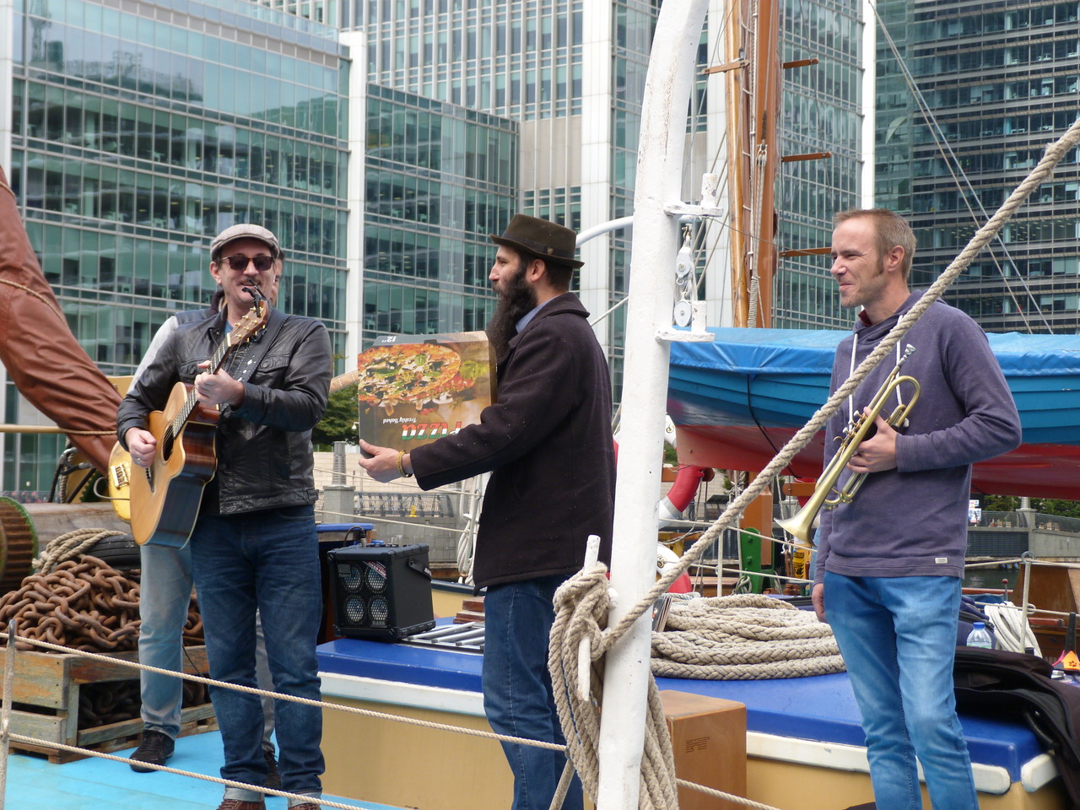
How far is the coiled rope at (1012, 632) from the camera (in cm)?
510.5
